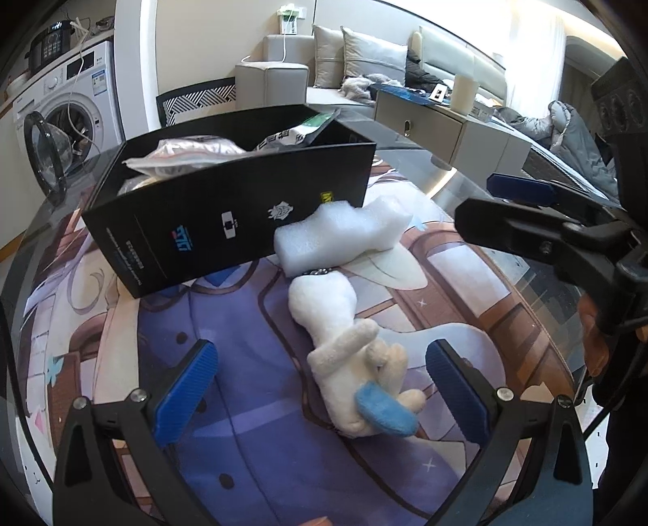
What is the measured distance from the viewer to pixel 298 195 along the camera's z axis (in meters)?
0.143

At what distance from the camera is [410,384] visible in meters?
0.117

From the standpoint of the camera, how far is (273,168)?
0.400 ft

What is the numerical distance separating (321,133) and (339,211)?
0.094 m

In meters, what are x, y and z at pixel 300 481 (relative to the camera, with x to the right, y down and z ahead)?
(-0.010, 0.096, 0.082)

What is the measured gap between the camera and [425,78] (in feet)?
4.035

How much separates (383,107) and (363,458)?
39.73 inches

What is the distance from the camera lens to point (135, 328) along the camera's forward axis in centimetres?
12.0

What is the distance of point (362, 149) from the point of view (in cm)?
13.8

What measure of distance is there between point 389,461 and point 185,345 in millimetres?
123

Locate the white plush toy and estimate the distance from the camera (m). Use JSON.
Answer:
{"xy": [352, 364], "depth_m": 0.100}

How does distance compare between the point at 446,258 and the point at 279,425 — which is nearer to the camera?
the point at 279,425

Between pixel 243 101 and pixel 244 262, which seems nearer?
pixel 244 262

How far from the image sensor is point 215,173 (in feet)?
0.354

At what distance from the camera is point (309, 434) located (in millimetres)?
98

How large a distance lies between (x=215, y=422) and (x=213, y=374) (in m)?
0.025

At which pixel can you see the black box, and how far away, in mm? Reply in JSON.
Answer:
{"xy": [227, 215], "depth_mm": 129}

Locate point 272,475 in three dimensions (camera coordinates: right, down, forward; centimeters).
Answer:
(-2.3, 9.4, 8.2)

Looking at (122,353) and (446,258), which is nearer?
(122,353)
